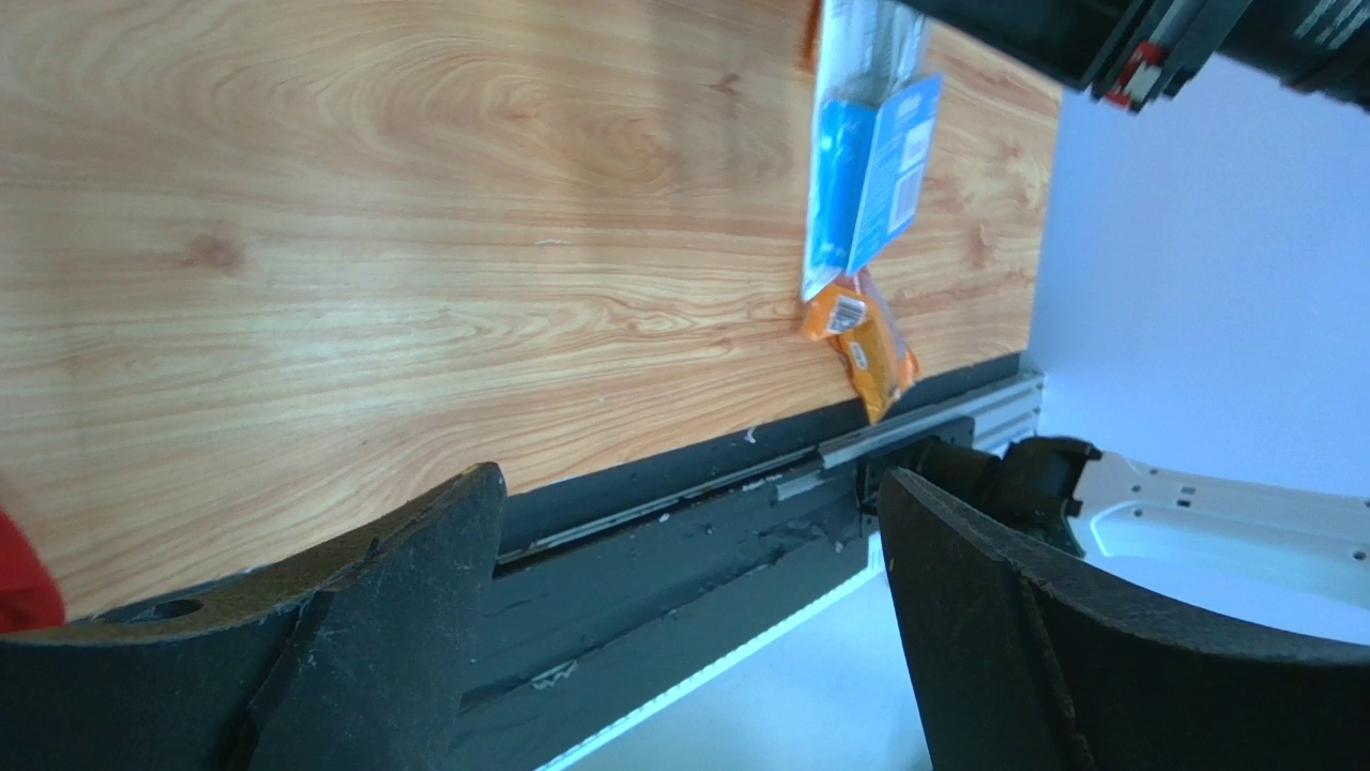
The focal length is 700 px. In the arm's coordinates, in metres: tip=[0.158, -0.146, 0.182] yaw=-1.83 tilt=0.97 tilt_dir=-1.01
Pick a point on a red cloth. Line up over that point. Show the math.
Red cloth: at (30, 598)
Going straight down, the gripper lands at: (374, 363)
Offset right in the picture ~ -0.108 m
Offset up in the picture ~ -0.048 m
Picture right, in the arm's axes = (cos(yaw), sin(yaw)) = (cos(-1.83), sin(-1.83)) = (-0.256, -0.967)
Picture up, in the arm's axes = (-sin(yaw), cos(yaw)) = (0.967, -0.256)
Move = offset right * picture right + offset up * picture up = -0.108 * (-0.256, -0.967) + (-0.048) * (0.967, -0.256) = (-0.019, 0.117) m
Goal = tip + move = (0.158, -0.146) + (-0.019, 0.117) = (0.139, -0.029) m
Length of the move = sqrt((-0.019)**2 + 0.117**2) = 0.119 m
Lined up before the move (within 0.02 m)? 0.119 >= 0.02, so no
